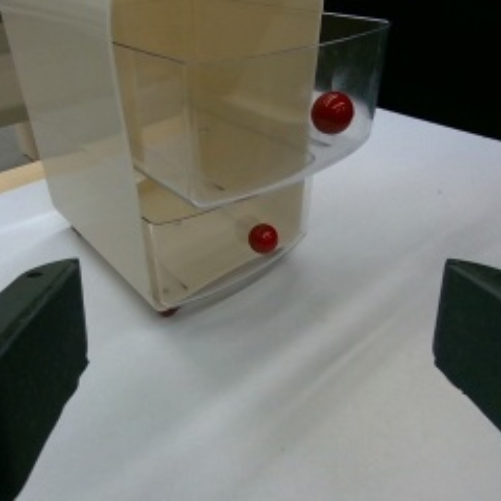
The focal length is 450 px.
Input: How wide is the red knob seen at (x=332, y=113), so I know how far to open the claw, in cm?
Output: 1.7 cm
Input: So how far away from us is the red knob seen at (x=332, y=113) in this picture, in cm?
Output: 18.5 cm
